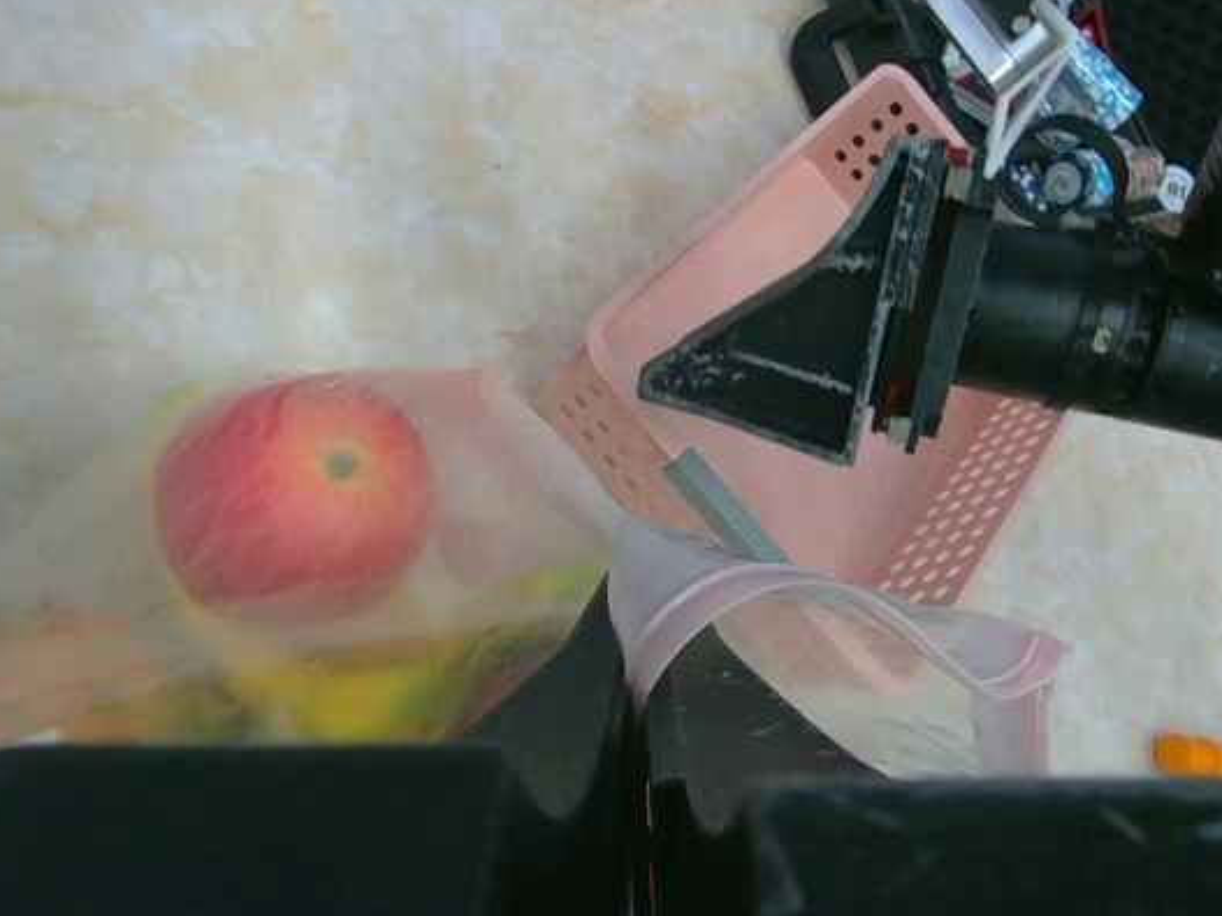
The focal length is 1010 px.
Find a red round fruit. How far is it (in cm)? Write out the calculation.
Pixel: (293, 476)
Edge pixels: (274, 383), (313, 618)
Apparent size = √((313 - 274)² + (618 - 383)²) = 238 px
Actual size ≈ 6.9 cm
Distance from the camera = focal length × actual size / apparent size = 1010 × 6.9 / 238 = 29.3 cm
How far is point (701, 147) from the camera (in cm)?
58.3
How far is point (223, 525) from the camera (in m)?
0.27
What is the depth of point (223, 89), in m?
0.45
